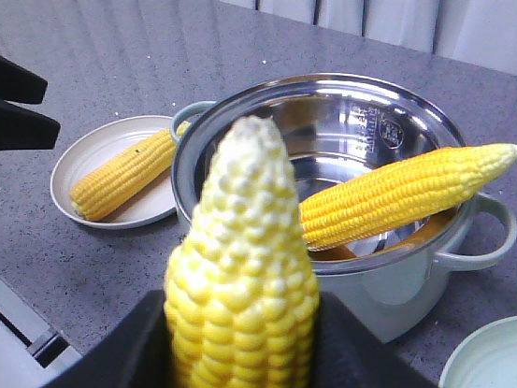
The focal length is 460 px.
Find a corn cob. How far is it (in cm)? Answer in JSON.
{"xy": [241, 282], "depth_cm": 9.8}
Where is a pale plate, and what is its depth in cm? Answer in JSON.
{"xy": [107, 140], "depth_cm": 62.0}
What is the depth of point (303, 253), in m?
0.105
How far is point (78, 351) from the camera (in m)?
0.426
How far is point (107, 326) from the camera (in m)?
0.439
